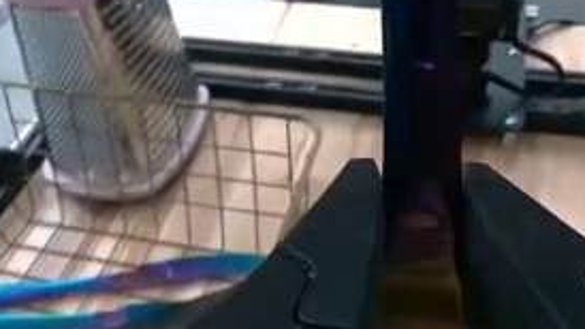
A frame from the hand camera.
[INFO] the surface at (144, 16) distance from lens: 21.9 inches
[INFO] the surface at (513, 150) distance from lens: 24.6 inches
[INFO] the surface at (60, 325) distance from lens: 21.0 inches
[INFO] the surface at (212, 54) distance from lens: 29.6 inches
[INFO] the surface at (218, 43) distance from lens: 30.0 inches
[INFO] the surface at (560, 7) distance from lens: 95.7 inches
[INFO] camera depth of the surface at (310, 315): 2.5 inches
